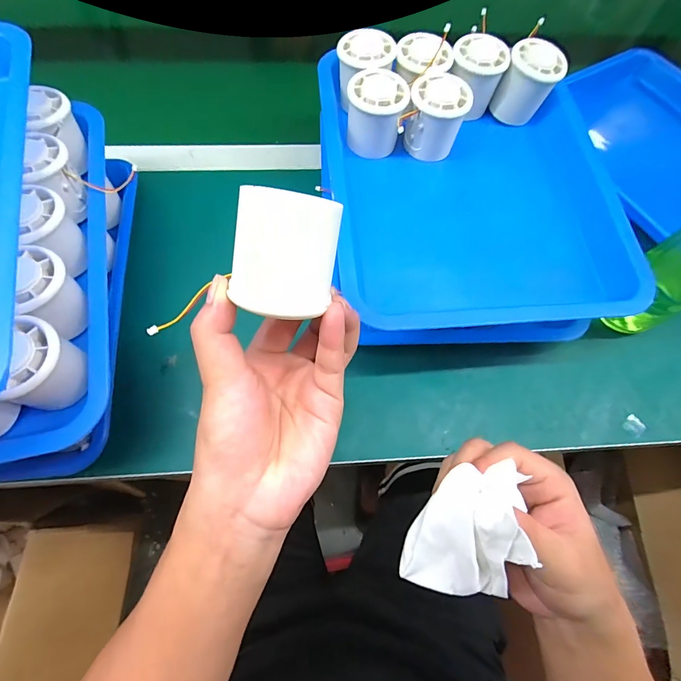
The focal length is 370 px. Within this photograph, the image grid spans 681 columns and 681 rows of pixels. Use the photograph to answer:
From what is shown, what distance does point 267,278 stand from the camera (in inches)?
7.50

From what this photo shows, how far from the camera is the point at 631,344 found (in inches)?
15.62

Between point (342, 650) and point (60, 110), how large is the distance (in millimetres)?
571

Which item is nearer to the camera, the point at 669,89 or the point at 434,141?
the point at 434,141

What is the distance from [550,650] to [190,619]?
242 millimetres

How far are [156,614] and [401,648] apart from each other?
0.287m

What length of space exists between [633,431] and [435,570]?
0.277m

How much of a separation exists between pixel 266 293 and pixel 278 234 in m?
0.031

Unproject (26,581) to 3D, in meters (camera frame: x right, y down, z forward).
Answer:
(-0.459, 0.353, 0.541)

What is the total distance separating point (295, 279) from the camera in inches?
7.70

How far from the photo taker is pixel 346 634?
38.9cm

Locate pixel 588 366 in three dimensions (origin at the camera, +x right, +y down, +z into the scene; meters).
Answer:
(0.256, 0.027, 0.382)

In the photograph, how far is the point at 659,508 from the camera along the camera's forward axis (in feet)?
2.331

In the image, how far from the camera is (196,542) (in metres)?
0.196

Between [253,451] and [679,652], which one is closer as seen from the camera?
[253,451]

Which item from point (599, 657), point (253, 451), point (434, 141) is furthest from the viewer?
point (434, 141)

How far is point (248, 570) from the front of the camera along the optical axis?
199mm

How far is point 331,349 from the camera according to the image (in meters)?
0.202

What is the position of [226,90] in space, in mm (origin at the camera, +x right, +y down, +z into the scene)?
(-355, -778, 1165)

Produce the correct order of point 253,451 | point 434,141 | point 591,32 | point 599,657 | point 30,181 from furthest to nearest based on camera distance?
point 591,32, point 434,141, point 30,181, point 599,657, point 253,451

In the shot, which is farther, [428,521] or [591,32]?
[591,32]

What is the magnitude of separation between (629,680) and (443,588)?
14.3cm

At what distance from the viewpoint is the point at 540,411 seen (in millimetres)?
370
